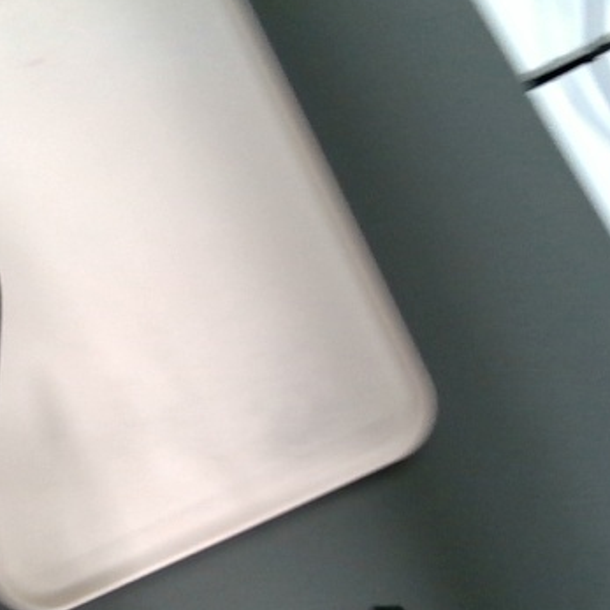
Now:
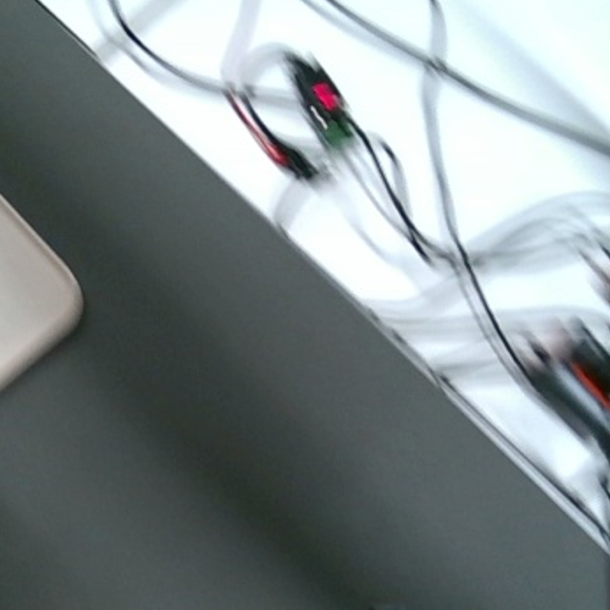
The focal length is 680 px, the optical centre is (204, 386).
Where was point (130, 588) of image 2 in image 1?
out of view
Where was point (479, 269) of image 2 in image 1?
out of view
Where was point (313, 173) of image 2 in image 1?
out of view
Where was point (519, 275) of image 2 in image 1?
out of view
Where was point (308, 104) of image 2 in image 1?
out of view
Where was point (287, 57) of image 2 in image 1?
out of view
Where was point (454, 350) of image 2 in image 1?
out of view
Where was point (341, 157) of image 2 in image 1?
out of view
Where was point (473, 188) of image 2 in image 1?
out of view
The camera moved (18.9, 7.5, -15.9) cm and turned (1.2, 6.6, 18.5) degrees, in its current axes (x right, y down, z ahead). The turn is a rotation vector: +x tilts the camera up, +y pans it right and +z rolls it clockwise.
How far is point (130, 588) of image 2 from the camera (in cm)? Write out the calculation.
In image 1: out of view, so can't triangulate
Depth by eye: about 54.2 cm
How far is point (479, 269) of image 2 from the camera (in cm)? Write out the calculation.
In image 1: out of view, so can't triangulate
Depth by eye: about 61.0 cm
